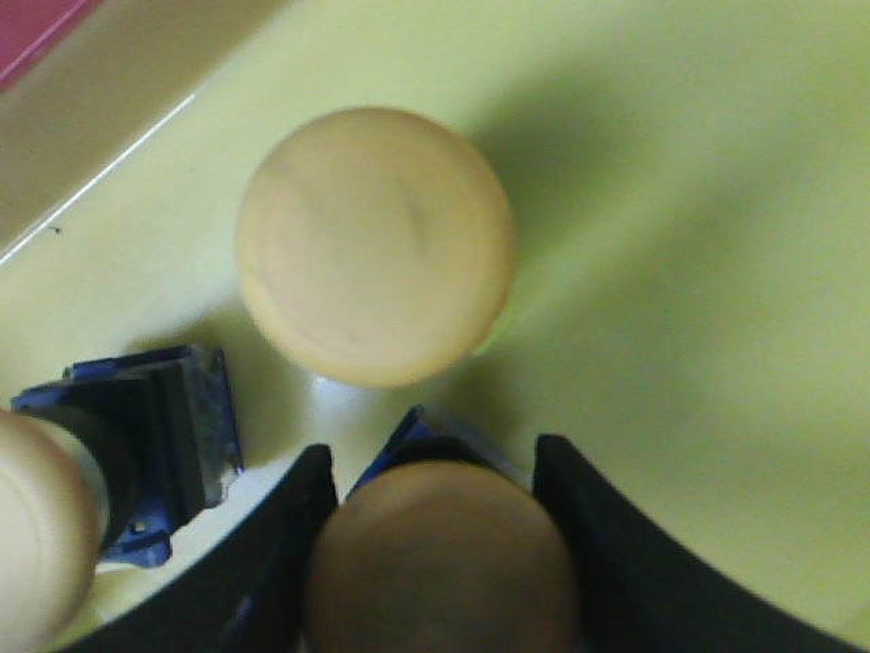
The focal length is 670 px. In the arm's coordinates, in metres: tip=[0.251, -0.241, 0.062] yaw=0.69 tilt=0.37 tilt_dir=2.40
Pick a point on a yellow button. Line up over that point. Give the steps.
Yellow button: at (375, 231)
Where the gripper would land: (448, 494)
Error right in the picture: about -0.007 m
Error up in the picture: about 0.043 m
Picture right, in the arm's axes = (cos(yaw), sin(yaw)) = (cos(0.69), sin(0.69)) = (0.771, 0.637)
Picture up, in the arm's axes = (-sin(yaw), cos(yaw)) = (-0.637, 0.771)
Move = error right * picture right + error up * picture up = -0.007 * (0.771, 0.637) + 0.043 * (-0.637, 0.771) = (-0.033, 0.029) m
Target = tip + move = (0.251, -0.241) + (-0.033, 0.029) = (0.218, -0.212) m
Length of the move = sqrt((-0.033)^2 + 0.029^2) = 0.044 m
Lined up before the move (within 0.02 m)? 0.044 >= 0.02, so no
